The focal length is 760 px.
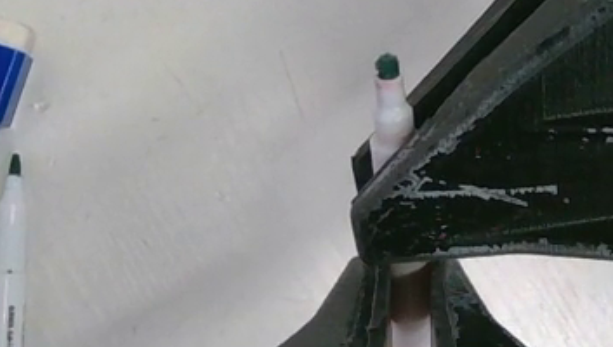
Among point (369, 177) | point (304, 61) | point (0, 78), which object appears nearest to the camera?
point (369, 177)

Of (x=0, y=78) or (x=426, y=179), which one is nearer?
(x=426, y=179)

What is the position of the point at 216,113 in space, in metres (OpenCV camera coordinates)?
(-0.028, -0.020, 0.255)

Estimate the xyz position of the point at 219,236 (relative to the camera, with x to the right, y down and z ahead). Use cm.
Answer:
(-2.7, 2.1, 25.2)

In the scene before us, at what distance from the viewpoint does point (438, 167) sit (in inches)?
4.80

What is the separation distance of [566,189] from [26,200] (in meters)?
0.180

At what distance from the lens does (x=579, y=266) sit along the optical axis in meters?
0.266

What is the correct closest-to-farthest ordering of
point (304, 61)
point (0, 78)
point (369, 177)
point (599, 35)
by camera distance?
point (599, 35), point (369, 177), point (0, 78), point (304, 61)

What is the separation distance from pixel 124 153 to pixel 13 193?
3.4 centimetres

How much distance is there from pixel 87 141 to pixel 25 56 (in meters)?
0.031

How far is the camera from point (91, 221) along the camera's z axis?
24.8 centimetres

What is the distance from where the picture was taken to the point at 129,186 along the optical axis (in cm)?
25.0

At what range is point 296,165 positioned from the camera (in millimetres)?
257

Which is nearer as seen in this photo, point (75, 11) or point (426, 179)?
point (426, 179)

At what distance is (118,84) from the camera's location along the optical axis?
25.2cm

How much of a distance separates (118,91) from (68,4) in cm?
3.1

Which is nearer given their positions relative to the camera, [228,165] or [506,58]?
[506,58]

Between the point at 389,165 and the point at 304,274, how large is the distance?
13.3 cm

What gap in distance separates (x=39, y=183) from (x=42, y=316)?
41mm

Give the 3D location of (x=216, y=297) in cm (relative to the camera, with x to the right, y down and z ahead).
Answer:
(-2.8, 4.0, 25.0)

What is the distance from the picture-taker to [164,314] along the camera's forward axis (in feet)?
0.815

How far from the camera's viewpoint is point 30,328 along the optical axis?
24.4cm

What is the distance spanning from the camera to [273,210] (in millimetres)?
255
